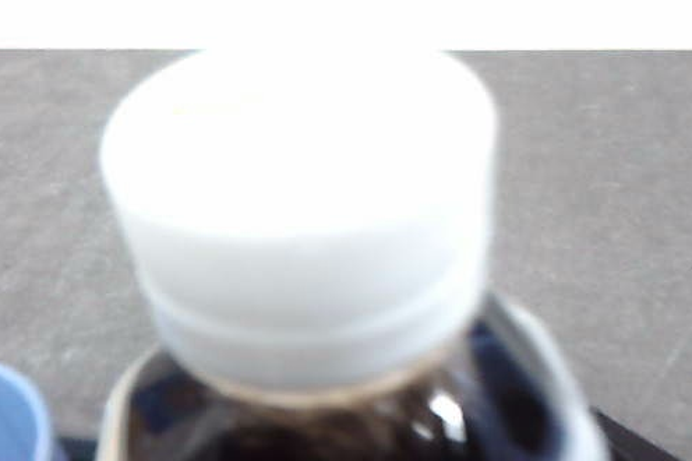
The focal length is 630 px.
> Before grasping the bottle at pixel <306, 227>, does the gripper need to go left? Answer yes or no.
yes
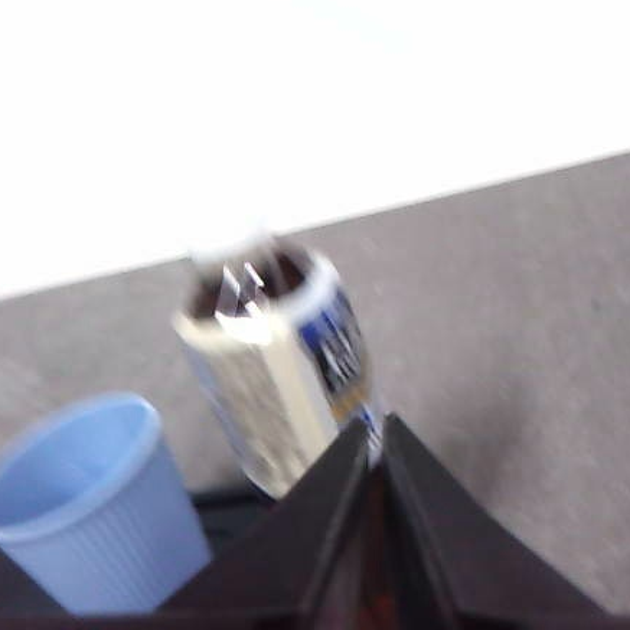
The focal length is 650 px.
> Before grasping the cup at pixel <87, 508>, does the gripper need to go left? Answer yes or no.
yes
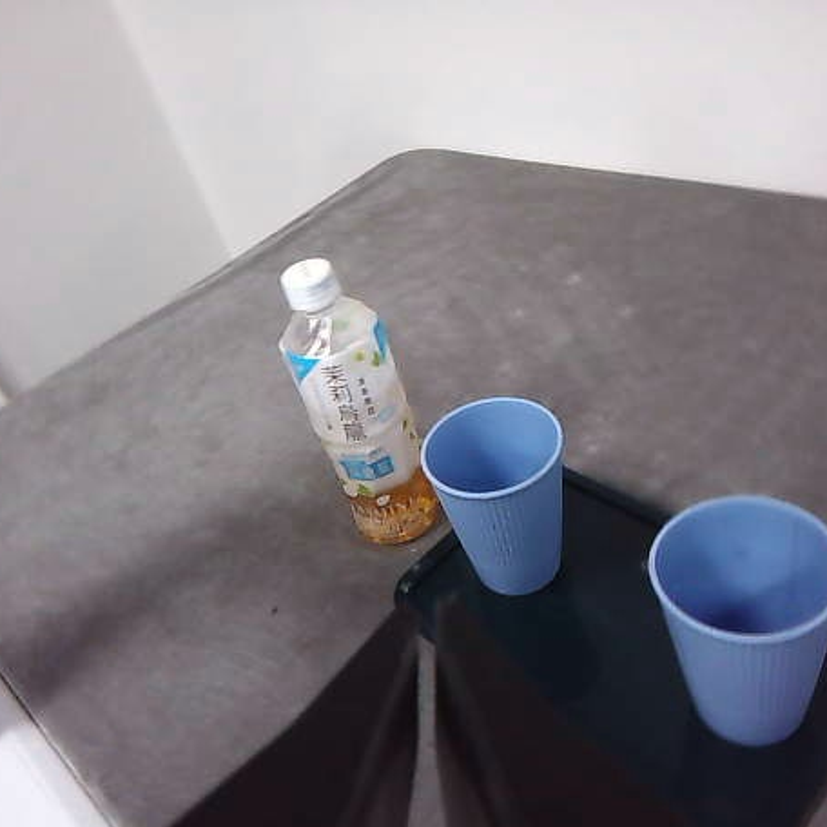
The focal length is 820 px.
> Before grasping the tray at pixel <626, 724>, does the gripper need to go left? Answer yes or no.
no
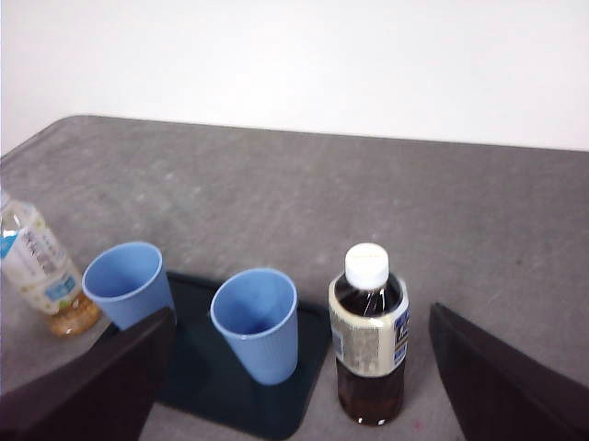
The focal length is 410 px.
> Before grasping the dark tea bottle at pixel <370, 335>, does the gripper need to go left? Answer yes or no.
no
